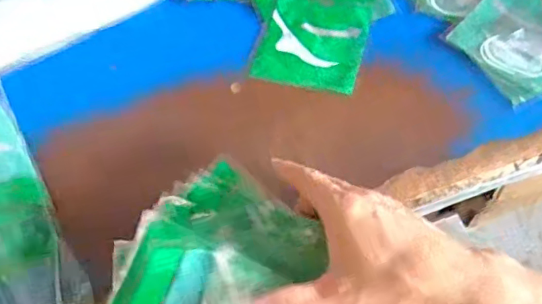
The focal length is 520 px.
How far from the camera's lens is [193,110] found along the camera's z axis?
1.587 feet

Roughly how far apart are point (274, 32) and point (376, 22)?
0.10m

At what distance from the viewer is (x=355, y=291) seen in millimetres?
302

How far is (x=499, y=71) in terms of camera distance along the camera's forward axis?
0.47 m

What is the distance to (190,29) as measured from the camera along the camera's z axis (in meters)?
0.53

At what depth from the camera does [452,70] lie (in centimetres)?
47.2

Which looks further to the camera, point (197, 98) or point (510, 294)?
point (197, 98)

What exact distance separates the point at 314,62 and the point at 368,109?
7.4 cm

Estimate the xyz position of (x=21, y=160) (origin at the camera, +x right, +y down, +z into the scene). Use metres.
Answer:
(-0.205, 0.007, 0.445)

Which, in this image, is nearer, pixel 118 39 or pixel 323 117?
pixel 323 117

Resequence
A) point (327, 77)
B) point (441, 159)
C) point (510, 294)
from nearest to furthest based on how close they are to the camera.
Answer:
point (510, 294) → point (441, 159) → point (327, 77)

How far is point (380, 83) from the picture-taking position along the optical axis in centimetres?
47.3

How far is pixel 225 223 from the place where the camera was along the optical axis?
378 millimetres

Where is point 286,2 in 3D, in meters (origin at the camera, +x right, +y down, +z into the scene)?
(0.016, -0.154, 0.532)

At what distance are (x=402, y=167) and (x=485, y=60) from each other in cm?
14.2

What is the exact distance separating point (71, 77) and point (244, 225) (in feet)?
0.79

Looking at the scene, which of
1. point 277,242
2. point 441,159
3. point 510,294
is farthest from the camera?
point 441,159

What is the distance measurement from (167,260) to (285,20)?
0.996ft

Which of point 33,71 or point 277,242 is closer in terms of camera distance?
point 277,242

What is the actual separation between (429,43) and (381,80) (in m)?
0.07

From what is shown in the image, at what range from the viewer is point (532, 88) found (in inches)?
17.95

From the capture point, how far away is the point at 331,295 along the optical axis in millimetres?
306

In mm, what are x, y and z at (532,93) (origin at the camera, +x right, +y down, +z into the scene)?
(238, -53, 453)
